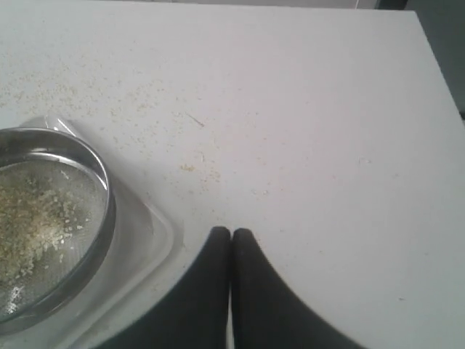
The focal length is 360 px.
Say whether the tray seen at 142,243 is left of the gripper. Yes or no?
Answer: Yes.
Say whether the grains seen at 35,218 is left of the gripper. Yes or no?
Answer: Yes.
The tray seen at 142,243 — how far ahead of the fingertips along the approach axis in inches?
Answer: 8.0
